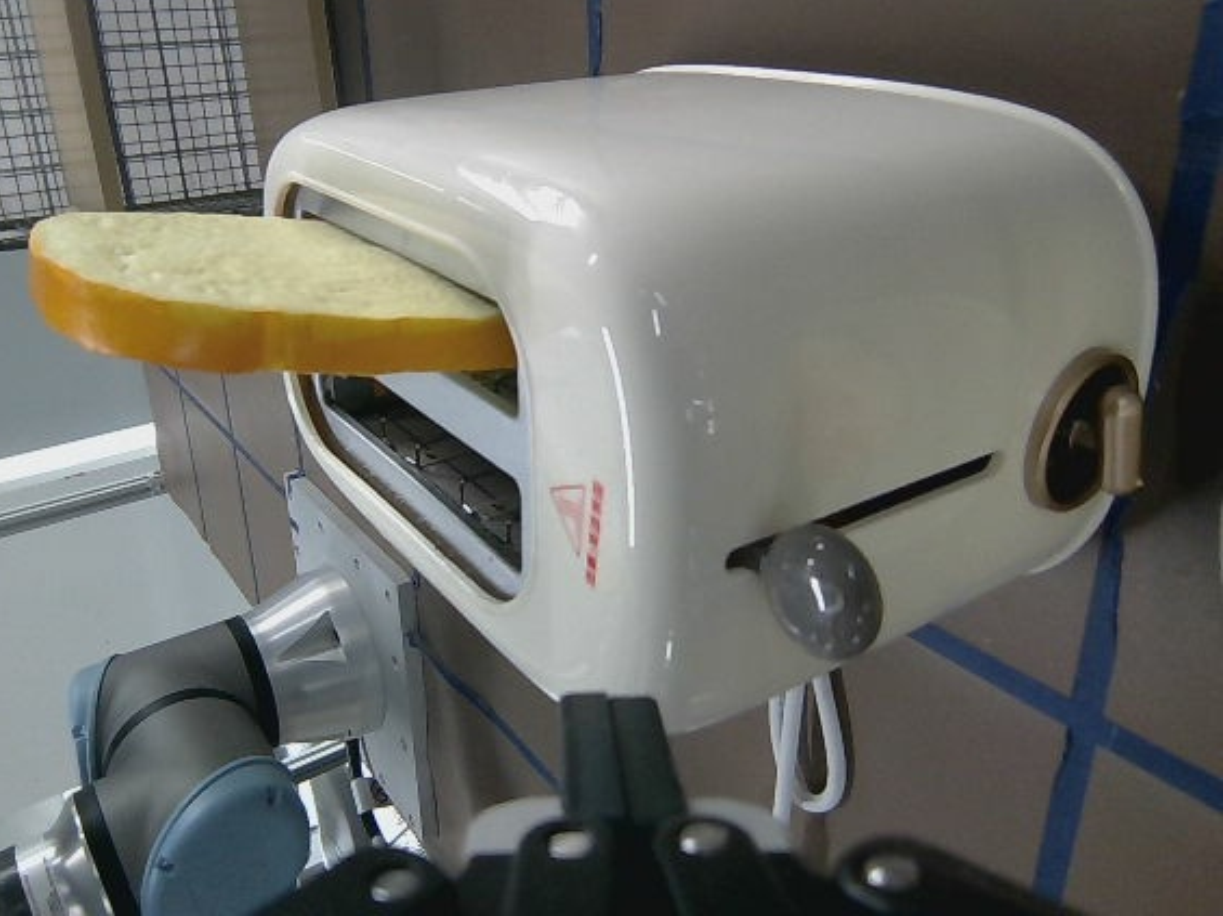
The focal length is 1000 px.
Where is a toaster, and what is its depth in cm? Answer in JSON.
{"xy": [830, 319], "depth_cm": 18.9}
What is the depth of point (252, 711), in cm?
78.0
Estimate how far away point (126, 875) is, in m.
0.638
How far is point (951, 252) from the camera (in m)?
0.209
